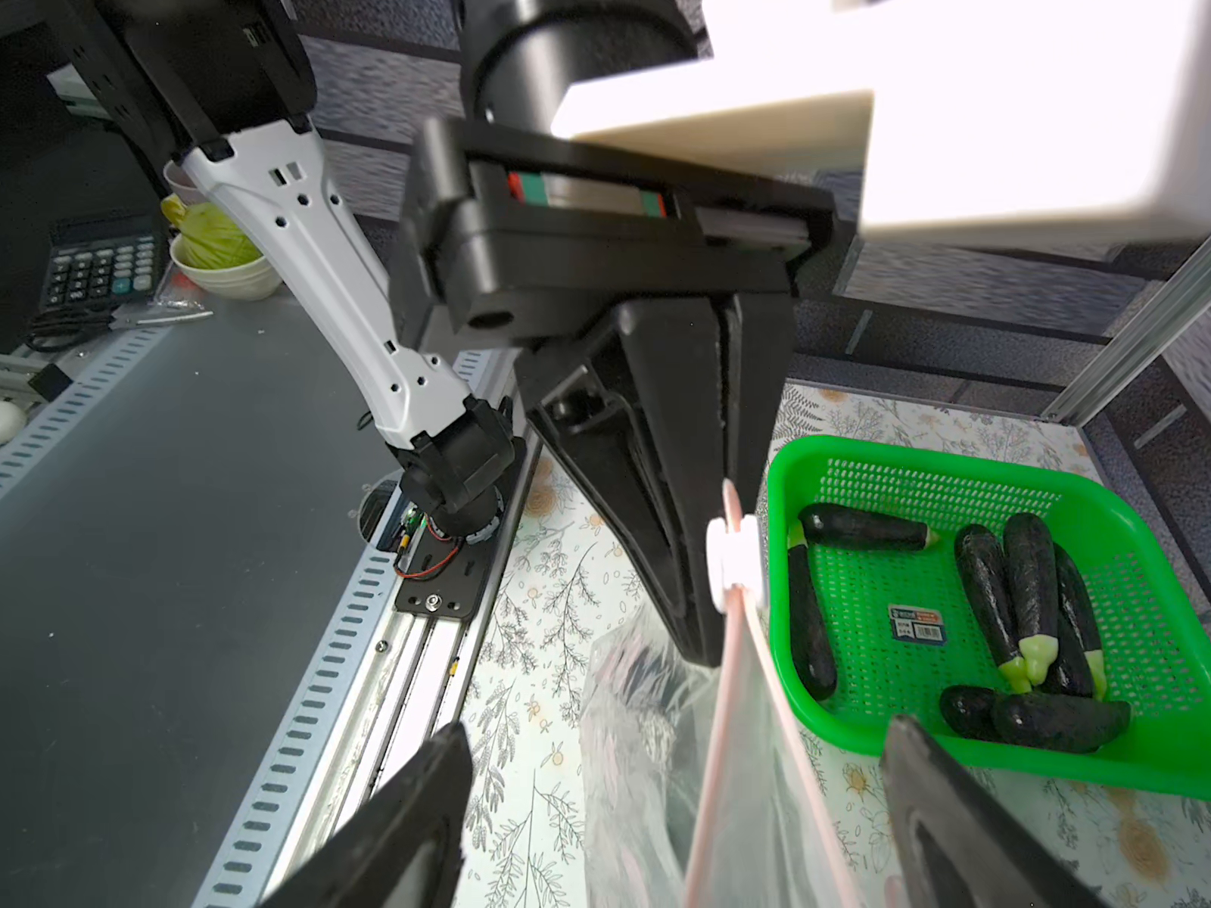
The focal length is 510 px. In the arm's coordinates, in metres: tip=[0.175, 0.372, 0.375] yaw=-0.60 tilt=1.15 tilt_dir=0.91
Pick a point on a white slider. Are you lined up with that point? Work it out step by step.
White slider: pixel (732, 561)
Where the gripper would land if lowered vertically: (605, 861)
Error right in the image ≈ 0.011 m
Error up in the image ≈ 0.033 m
Image right, in the arm's axes = (cos(yaw), sin(yaw)) = (cos(-0.60), sin(-0.60)) = (0.825, -0.565)
Image up, in the arm's axes = (-sin(yaw), cos(yaw)) = (0.565, 0.825)
Move = error right × image right + error up × image up = 0.011 × (0.825, -0.565) + 0.033 × (0.565, 0.825) = (0.028, 0.021) m
Goal = tip + move = (0.175, 0.372) + (0.028, 0.021) = (0.203, 0.393) m
Distance to move = √(0.028² + 0.021²) = 0.035 m
Lined up (within 0.02 m)? 0.035 ≥ 0.02, so no
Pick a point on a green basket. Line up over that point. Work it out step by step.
Green basket: pixel (804, 462)
Where the gripper would land if lowered vertically: (605, 861)
Error right in the image ≈ 0.166 m
Error up in the image ≈ 0.294 m
Image right, in the arm's axes = (cos(yaw), sin(yaw)) = (cos(-0.60), sin(-0.60)) = (0.825, -0.565)
Image up, in the arm's axes = (-sin(yaw), cos(yaw)) = (0.565, 0.825)
Move = error right × image right + error up × image up = 0.166 × (0.825, -0.565) + 0.294 × (0.565, 0.825) = (0.303, 0.149) m
Goal = tip + move = (0.175, 0.372) + (0.303, 0.149) = (0.478, 0.521) m
Distance to move = √(0.303² + 0.149²) = 0.338 m
Lined up before moving (within 0.02 m)? 0.338 ≥ 0.02, so no
